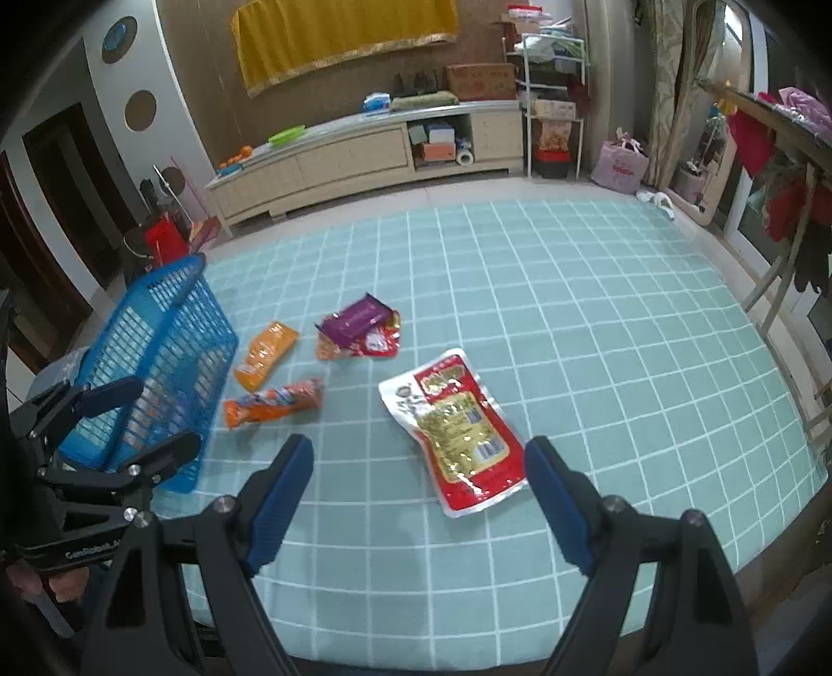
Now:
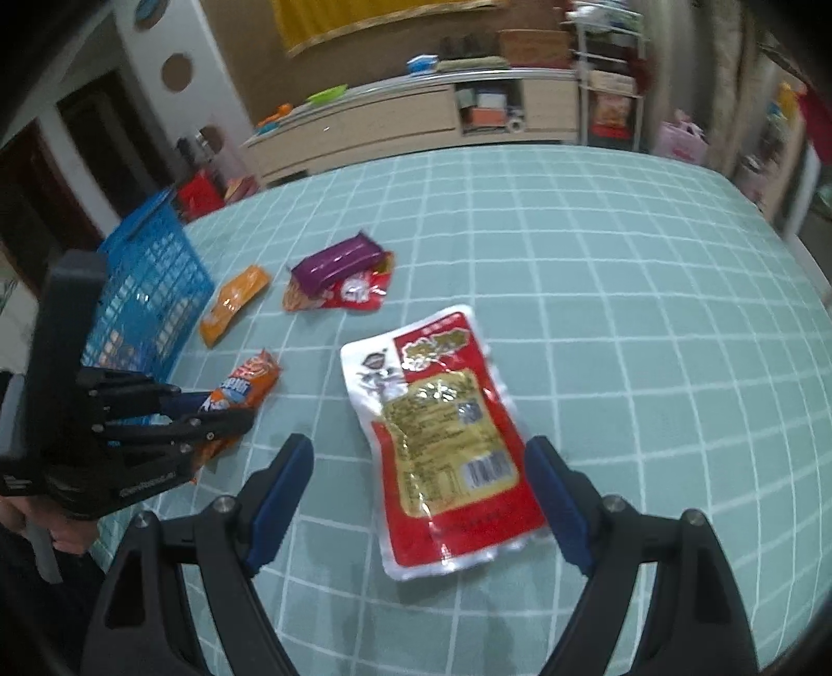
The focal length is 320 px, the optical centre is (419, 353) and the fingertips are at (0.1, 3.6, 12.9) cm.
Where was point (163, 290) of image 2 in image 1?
[194, 344]
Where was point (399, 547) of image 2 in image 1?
[446, 503]
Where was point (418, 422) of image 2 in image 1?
[443, 427]
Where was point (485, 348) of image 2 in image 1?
[476, 376]
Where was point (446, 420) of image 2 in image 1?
[460, 423]
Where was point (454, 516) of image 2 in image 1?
[475, 478]
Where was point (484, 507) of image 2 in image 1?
[492, 471]
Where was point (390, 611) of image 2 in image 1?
[445, 549]
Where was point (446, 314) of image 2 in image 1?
[447, 356]
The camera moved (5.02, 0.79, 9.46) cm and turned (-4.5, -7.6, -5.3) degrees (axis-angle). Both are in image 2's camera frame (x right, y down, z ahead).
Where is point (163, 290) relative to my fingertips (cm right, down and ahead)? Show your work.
Same point in image 1: (194, 344)
Lens distortion: too large to triangulate
Depth by eye ≈ 21.8 cm
Right of the camera ≈ -23.3 cm
Down from the camera ≈ -5.8 cm
Offset = (right, down, depth) - fingertips = (-23.3, -5.8, 21.8) - (0.1, 3.6, 12.9) = (-23.4, -9.4, 8.9) cm
Between the fingers? no
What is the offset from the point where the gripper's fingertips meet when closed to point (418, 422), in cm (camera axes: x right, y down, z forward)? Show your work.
Same point in image 1: (443, 427)
Lens distortion: small
Without the rotation = (443, 427) rotated by (4.5, 7.6, 5.3) degrees = (480, 406)
Shift in x = 480 - 418 = 62 px
Pixels from centre = 480 - 419 = 61 px
Depth = (focal length · move right - pixels from centre · move ahead) / shift = (320 · 5.02 - 61 · 9.46) / 62 = (1606.4 - 577.06) / 62 = 1029.34 / 62 = 16.6 cm
Right of the camera = (x - centre x) · depth / focal length = (418 - 419) · 16.6 / 320 = -0.1 cm
Down from the camera = (y - centre y) · depth / focal length = (422 - 353) · 16.6 / 320 = 3.6 cm
Offset = (right, down, depth) - fingertips = (-0.1, 3.6, 16.6) - (0.1, 3.6, 12.9) = (-0.2, 0.0, 3.7) cm
Between the fingers? no
